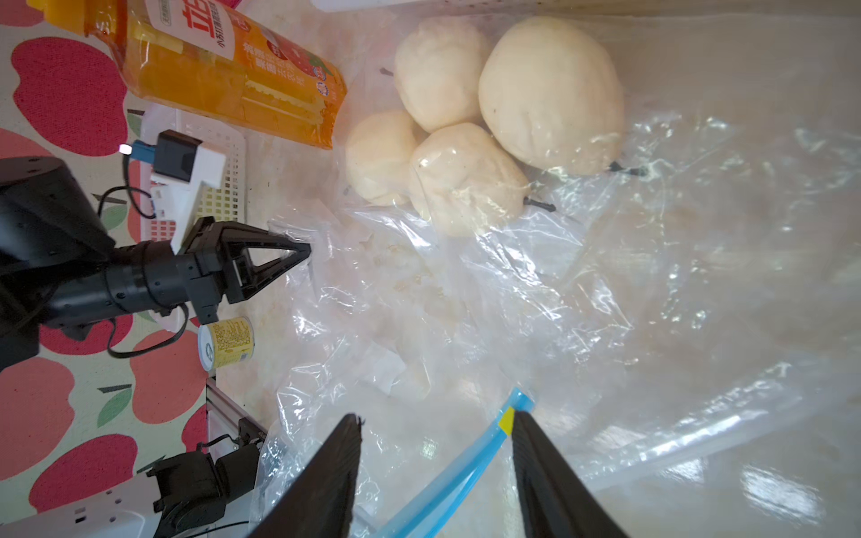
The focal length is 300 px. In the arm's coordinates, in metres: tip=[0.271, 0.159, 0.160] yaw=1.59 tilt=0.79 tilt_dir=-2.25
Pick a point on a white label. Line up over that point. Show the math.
White label: at (195, 21)
Where the gripper would land: (563, 339)
Error right in the image: about -0.240 m
Error up in the image: about 0.229 m
Image right, in the arm's axes = (cos(yaw), sin(yaw)) = (cos(1.59), sin(1.59)) = (-0.019, 1.000)
Image up, in the arm's axes = (-sin(yaw), cos(yaw)) = (-1.000, -0.019)
Move = error right * image right + error up * image up = -0.240 * (-0.019, 1.000) + 0.229 * (-1.000, -0.019) = (-0.224, -0.244) m
Goal = tip + move = (0.271, 0.159) + (-0.224, -0.244) = (0.047, -0.085) m
Length of the move = sqrt((-0.224)^2 + (-0.244)^2) = 0.331 m
Lined up already (within 0.02 m)? 0.331 >= 0.02, so no
